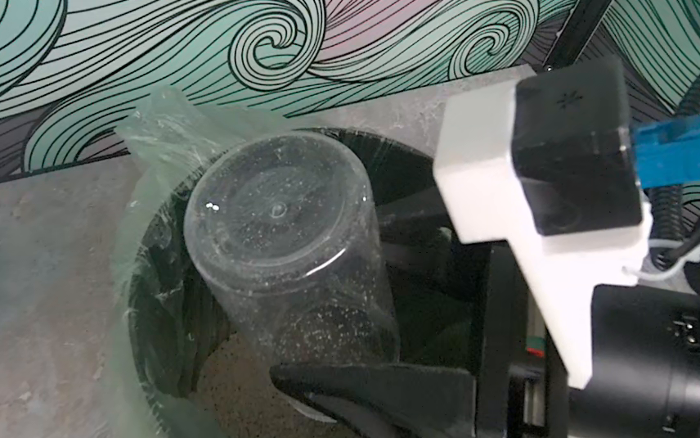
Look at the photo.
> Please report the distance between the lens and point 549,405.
Roughly 17.3 cm.
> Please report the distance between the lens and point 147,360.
Roughly 23.7 cm.
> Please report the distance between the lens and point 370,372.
Roughly 19.2 cm.
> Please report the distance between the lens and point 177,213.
Roughly 26.8 cm.
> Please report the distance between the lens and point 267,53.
Roughly 61.1 cm.
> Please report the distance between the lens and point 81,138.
Roughly 57.8 cm.
